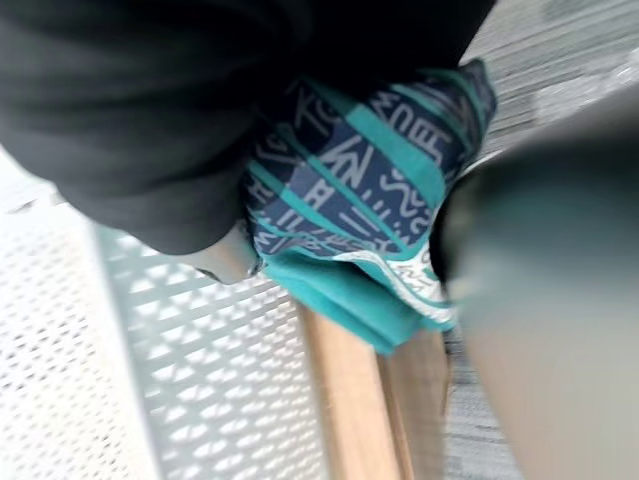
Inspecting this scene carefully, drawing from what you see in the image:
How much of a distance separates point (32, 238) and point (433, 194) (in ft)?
0.65

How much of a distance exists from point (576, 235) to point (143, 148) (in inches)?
3.30

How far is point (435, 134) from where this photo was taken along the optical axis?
0.06 m

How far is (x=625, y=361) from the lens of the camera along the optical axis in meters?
0.05

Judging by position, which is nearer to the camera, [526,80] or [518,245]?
[518,245]

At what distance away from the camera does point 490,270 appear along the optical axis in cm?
7.8

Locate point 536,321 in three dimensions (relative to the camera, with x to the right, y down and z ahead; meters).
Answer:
(0.051, 0.016, 0.068)

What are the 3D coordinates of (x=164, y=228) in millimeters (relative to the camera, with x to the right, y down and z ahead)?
(-34, -5, 69)

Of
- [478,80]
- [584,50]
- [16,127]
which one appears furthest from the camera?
[584,50]

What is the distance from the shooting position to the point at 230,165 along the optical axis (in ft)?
0.21

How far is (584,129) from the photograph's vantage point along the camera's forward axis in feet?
0.21

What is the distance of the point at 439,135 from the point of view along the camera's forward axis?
2.44 inches

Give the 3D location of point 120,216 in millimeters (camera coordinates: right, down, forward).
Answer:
(-41, -8, 65)

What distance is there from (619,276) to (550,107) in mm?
668

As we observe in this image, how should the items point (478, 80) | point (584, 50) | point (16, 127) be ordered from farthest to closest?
point (584, 50)
point (478, 80)
point (16, 127)

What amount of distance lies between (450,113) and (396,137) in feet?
0.04

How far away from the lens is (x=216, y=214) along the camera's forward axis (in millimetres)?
70

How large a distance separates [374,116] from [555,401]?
0.247ft

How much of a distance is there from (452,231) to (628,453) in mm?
52

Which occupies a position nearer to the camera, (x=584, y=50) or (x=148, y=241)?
(x=148, y=241)

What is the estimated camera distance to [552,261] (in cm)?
6.5

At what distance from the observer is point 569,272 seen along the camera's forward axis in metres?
0.06

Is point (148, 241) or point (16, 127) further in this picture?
point (148, 241)
